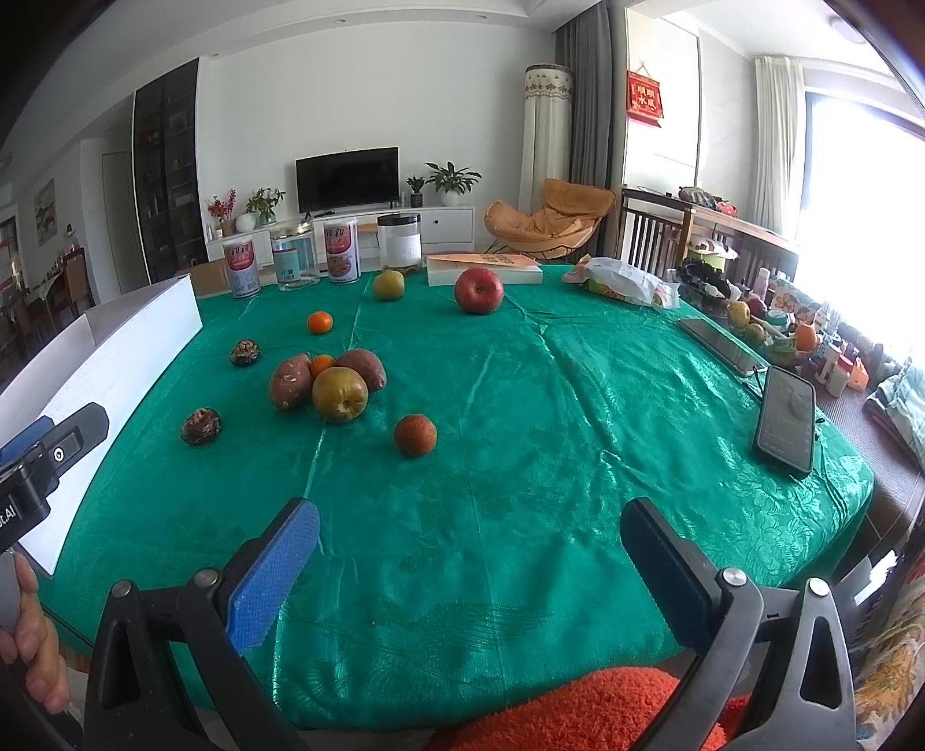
[request] If a depth image from this camera shows near things brighter, would the brown pear appear brighter than the red apple?
[reply] yes
[request] Moving the red apple and the lone orange fruit at (x=415, y=435) only sideways so that one eclipses the other as seen from the camera, which does the eclipsing, the lone orange fruit at (x=415, y=435) or the red apple?
[reply] the lone orange fruit
[request] Looking from the bottom of the picture upward, is the red apple seen earlier than the lone orange fruit at (x=415, y=435)?
[reply] no
